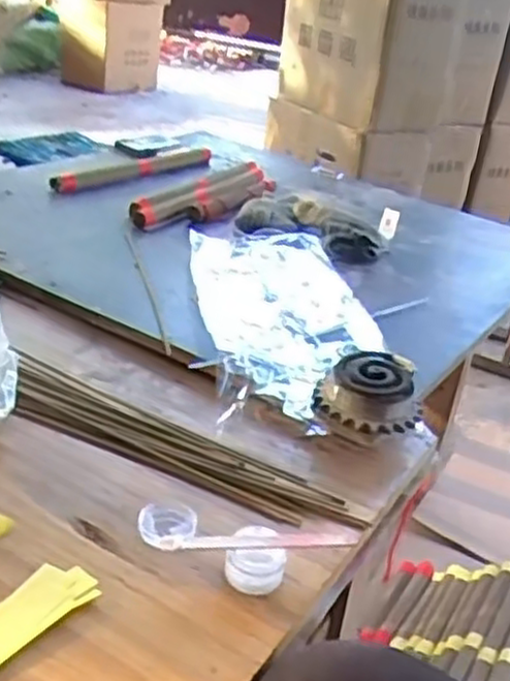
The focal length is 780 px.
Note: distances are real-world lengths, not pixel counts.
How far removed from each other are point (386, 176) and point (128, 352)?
1431 mm

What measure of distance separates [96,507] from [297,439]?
17.1 centimetres

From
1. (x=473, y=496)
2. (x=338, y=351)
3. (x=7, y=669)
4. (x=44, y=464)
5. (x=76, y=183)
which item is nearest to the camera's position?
(x=7, y=669)

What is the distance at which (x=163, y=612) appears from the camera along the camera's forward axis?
0.45 m

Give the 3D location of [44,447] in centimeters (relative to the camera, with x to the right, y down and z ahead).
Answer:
(-15.4, 7.8, 57.2)

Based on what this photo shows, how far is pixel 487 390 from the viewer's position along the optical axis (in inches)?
62.91

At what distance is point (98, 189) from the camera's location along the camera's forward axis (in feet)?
3.45

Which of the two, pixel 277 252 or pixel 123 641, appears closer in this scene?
pixel 123 641

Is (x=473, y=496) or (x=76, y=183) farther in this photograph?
(x=473, y=496)

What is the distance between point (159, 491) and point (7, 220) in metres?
0.49

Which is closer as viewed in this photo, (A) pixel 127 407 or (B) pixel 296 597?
(B) pixel 296 597

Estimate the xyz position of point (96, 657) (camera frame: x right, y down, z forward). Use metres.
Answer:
(-0.084, 0.169, 0.418)

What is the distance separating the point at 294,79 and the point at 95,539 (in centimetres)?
186.0

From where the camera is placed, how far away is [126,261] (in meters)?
0.84

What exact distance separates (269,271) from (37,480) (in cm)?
36.9

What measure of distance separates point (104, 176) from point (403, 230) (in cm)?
43.1

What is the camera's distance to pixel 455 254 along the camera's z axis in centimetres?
98.9

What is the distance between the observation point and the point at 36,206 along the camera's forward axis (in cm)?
96.6

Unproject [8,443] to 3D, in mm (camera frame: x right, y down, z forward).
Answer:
(-179, 75, 571)

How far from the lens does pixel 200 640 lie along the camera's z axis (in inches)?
17.27

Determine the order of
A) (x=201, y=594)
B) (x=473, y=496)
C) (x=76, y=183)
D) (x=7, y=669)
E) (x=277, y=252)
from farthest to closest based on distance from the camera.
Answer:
(x=473, y=496), (x=76, y=183), (x=277, y=252), (x=201, y=594), (x=7, y=669)

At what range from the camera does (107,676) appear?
408 millimetres

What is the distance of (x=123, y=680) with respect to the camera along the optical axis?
1.340 feet
